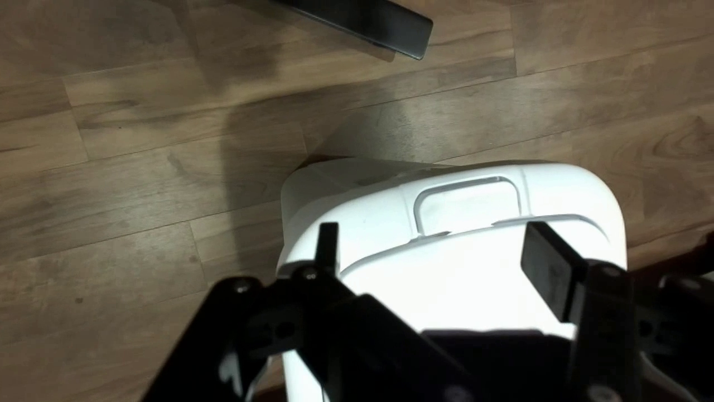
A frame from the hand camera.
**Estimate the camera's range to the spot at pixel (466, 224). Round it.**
roughly 31 cm

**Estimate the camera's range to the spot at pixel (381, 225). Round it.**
roughly 29 cm

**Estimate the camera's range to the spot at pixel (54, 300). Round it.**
roughly 78 cm

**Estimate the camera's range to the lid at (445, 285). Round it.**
roughly 31 cm

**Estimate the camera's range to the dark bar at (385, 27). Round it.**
roughly 76 cm

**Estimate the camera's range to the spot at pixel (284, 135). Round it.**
roughly 83 cm

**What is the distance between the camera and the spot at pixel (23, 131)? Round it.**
roughly 72 cm

